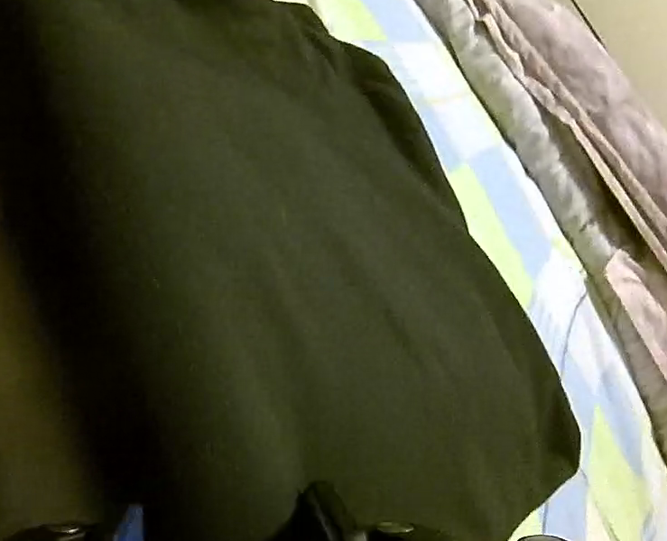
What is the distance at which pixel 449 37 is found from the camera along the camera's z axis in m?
0.84

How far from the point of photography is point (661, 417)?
0.85m

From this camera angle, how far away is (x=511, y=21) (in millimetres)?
852

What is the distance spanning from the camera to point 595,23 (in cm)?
210.8

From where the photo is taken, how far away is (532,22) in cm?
85.3

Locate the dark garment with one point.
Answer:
[233,218]
